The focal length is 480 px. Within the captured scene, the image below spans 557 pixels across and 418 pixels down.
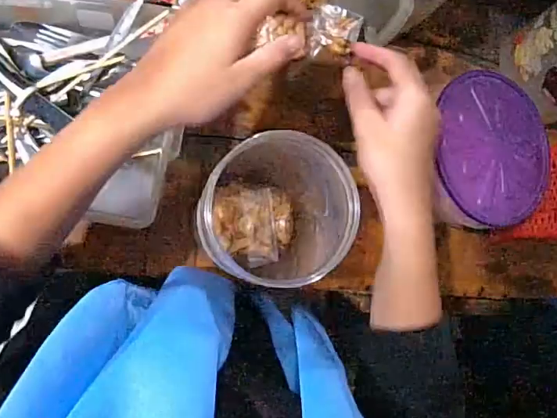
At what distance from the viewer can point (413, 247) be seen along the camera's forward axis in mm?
345

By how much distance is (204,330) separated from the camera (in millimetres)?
284

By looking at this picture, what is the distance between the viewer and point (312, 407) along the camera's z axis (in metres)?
0.28

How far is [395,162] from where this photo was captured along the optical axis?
12.96 inches

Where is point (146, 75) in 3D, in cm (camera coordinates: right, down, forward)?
(-7.7, -8.0, 27.2)

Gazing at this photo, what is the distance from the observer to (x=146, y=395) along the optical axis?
0.729ft

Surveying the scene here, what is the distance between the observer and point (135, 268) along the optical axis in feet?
1.48

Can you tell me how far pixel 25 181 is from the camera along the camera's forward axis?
0.845 ft

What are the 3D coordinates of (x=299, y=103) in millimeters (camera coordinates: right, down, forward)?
(24, -109, 497)

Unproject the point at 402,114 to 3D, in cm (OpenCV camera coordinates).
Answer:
(9.0, -6.6, 32.9)

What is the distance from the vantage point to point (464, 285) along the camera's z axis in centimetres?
53.2

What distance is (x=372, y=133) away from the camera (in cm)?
33.2
